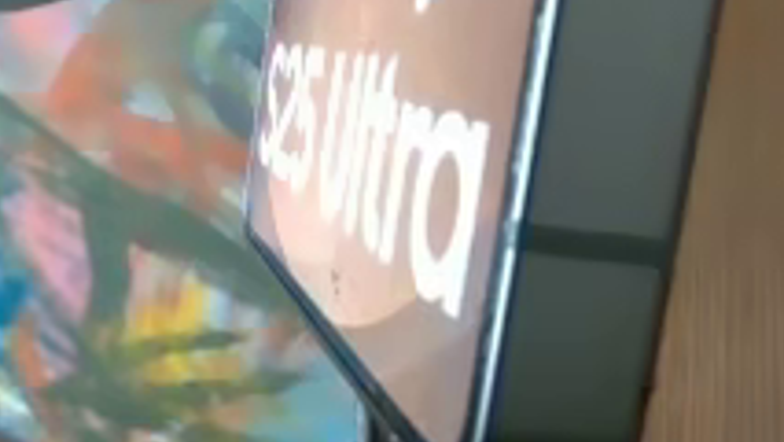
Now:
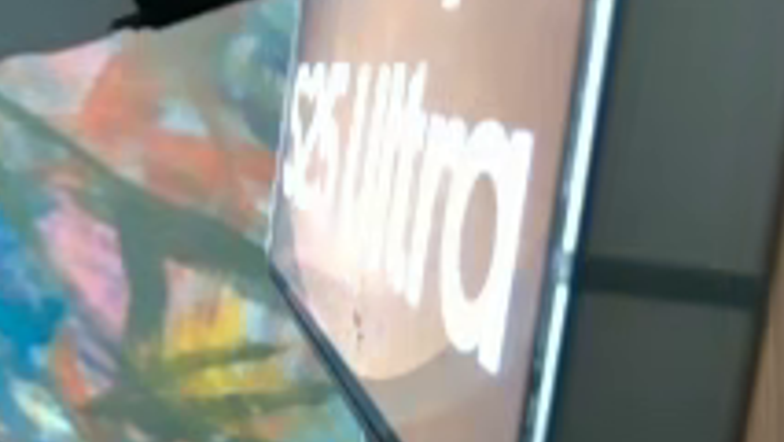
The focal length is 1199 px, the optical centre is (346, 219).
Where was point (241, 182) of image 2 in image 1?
[206, 169]
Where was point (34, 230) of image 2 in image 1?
out of view
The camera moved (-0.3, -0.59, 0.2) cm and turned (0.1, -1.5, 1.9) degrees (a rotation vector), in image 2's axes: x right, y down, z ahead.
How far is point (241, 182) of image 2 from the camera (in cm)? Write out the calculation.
Match in image 1: (206, 169)
Lens distortion: small
Without the rotation = (206, 169) rotated by (-0.1, 1.5, -1.9) degrees = (236, 175)
Parallax in y = 175 − 182 = -7 px, too small to triangulate
Estimated depth ≈ 109.1 cm
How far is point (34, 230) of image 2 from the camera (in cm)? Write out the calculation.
Match in image 1: out of view, so can't triangulate
Estimated depth ≈ 122.2 cm
